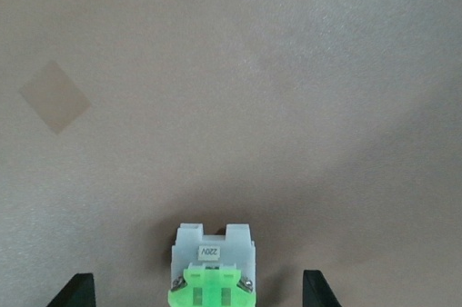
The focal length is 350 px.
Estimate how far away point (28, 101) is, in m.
0.172
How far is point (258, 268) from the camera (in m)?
0.172
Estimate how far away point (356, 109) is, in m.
0.171
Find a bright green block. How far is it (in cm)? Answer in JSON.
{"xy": [212, 294], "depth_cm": 14.6}
